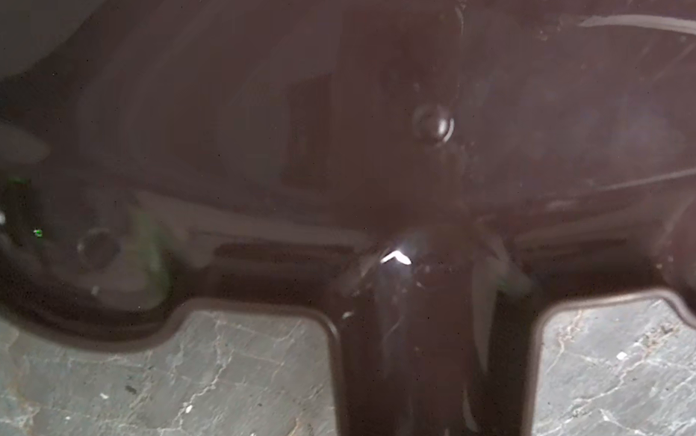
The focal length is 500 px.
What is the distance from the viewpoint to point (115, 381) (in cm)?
14.7

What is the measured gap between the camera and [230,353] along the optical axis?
0.449 feet

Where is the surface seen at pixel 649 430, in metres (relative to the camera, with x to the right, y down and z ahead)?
(0.086, 0.057, 0.128)

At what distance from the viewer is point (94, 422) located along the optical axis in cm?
15.5

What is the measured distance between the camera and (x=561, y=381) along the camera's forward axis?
0.125m

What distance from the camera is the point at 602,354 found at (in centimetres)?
12.0

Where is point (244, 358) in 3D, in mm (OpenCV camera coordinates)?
(-26, 35, 137)

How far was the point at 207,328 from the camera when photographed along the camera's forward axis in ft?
0.439

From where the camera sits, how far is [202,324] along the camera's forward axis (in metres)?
0.134

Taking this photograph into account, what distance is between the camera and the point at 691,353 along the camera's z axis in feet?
0.378

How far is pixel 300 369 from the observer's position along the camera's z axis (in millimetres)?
136

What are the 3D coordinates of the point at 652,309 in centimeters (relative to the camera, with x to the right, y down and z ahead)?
(7.5, 2.1, 11.2)
